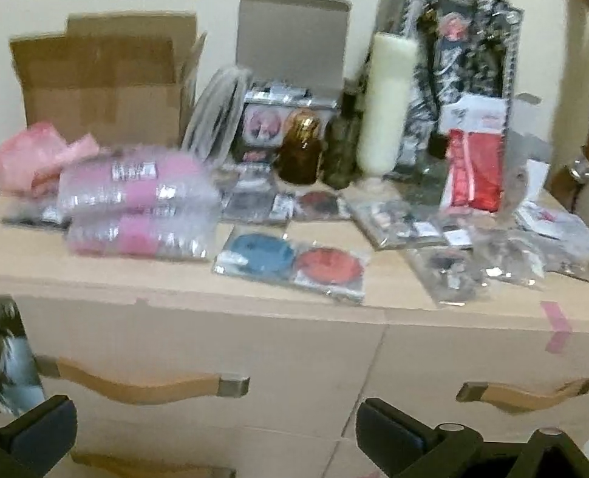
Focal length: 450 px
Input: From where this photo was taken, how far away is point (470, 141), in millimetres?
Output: 543 mm
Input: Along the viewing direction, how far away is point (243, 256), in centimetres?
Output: 38.0 cm
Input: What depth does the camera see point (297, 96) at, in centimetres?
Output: 62.8 cm
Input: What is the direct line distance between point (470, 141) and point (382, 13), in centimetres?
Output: 21.7 cm
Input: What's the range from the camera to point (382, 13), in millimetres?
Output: 586 mm
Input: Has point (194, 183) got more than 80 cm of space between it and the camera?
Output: No
